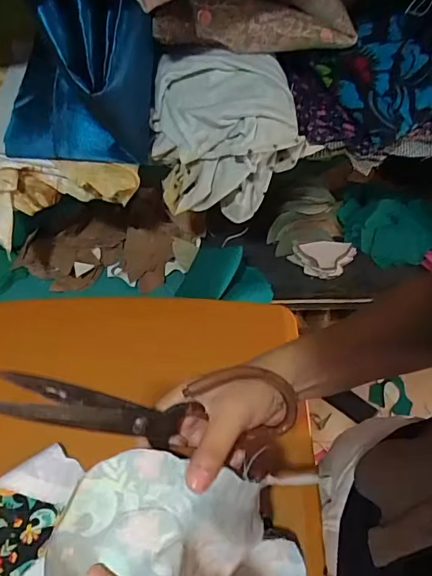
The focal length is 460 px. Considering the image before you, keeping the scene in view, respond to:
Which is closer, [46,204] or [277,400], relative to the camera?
[277,400]

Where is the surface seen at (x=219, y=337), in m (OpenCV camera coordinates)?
(0.005, 0.070, 0.645)

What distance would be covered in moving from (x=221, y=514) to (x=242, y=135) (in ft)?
1.357

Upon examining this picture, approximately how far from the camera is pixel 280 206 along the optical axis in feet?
2.672

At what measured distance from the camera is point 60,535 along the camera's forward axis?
0.252m

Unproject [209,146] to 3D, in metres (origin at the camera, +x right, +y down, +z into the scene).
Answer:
(-0.008, -0.176, 0.573)

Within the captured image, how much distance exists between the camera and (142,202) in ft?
2.773

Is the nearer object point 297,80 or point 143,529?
point 143,529

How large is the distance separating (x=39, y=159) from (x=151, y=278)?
1.013 feet

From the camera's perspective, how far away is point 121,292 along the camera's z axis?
2.620ft

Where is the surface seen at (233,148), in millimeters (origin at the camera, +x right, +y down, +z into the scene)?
(21, -171, 563)

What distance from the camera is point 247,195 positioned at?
2.031ft

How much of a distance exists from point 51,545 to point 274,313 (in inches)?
17.97

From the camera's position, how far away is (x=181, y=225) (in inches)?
31.76

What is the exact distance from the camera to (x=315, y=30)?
1.843 ft

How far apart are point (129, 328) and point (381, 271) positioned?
0.452m

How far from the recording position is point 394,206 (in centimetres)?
82.7

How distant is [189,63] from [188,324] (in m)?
0.333

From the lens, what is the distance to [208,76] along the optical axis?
559mm

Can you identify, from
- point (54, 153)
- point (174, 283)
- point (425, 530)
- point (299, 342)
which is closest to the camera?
point (425, 530)

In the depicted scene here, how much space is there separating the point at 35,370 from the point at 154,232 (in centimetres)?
32.7

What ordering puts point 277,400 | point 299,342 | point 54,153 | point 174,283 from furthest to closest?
point 174,283 → point 54,153 → point 299,342 → point 277,400
